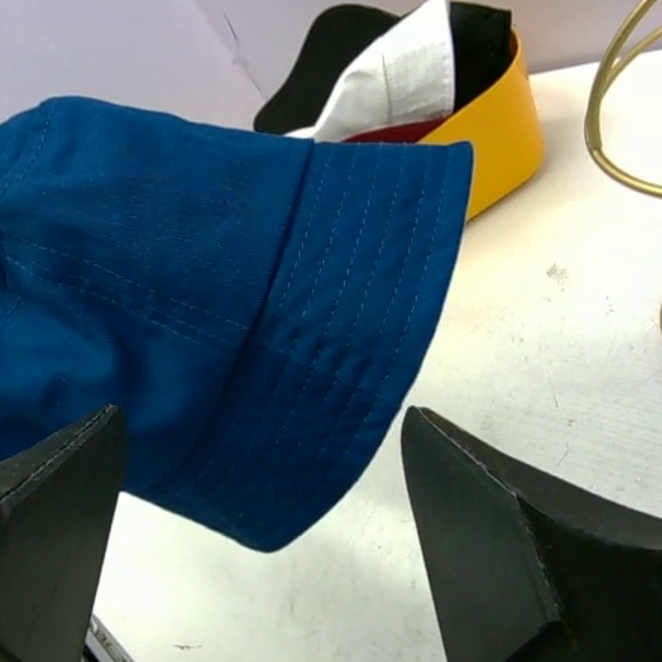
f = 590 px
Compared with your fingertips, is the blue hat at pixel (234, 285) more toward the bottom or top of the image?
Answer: top
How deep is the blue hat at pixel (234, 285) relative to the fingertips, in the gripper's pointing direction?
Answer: approx. 3.2 cm
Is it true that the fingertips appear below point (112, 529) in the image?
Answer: no
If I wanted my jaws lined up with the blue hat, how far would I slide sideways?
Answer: 0.5 cm left
